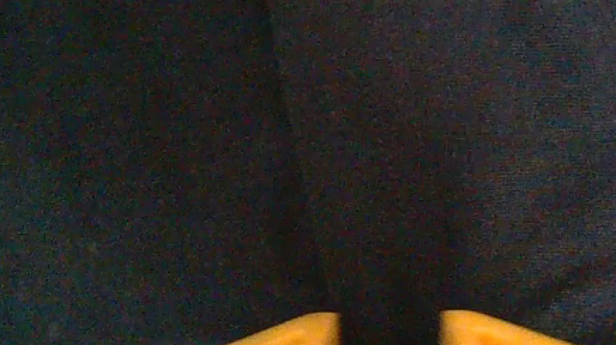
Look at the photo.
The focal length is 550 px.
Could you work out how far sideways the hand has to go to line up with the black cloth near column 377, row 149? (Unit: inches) left by 0.1
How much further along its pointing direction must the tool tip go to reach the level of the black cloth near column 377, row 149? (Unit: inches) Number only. 1.1
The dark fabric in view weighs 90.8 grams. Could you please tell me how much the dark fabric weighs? The dark fabric weighs 90.8 grams.
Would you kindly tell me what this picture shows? It shows a close view of dark fabric with two yellow gripper fingers at the bottom edge.
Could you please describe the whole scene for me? Dark, nearly black fabric fills almost the entire view, with a faint seam or fold running down through the middle. Two yellow gripper fingertips reach in from the bottom edge with a gap between them. The image is dim and grainy.
